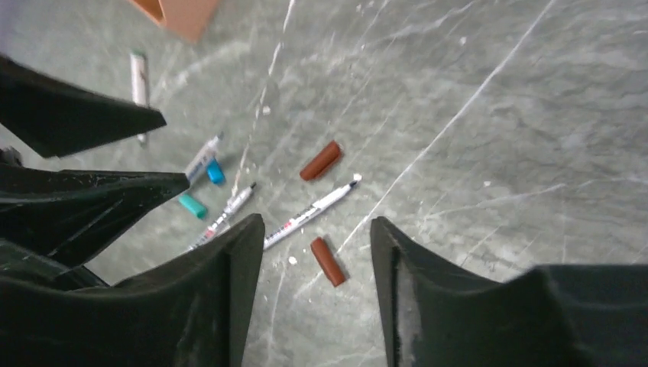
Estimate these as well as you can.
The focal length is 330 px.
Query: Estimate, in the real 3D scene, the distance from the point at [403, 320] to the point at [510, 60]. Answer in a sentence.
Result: The distance from the point at [403, 320] to the point at [510, 60] is 22.3 cm.
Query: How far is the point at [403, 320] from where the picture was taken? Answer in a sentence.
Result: Measured from the camera, the point at [403, 320] is 8.2 cm away.
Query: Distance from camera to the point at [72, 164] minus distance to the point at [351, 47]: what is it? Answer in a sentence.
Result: From the viewpoint, the point at [72, 164] is farther than the point at [351, 47] by approximately 15.5 cm.
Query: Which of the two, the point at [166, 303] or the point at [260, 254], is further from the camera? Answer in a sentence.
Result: Of the point at [166, 303] and the point at [260, 254], the one farther from the camera is the point at [260, 254].
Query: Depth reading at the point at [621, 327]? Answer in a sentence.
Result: Measured from the camera, the point at [621, 327] is 3.1 cm away.
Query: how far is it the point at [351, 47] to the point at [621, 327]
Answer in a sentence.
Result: Measured point to point, the point at [351, 47] and the point at [621, 327] are 28.3 cm apart.
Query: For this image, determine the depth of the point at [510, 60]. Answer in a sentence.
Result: The distance from the camera to the point at [510, 60] is 23.4 cm.
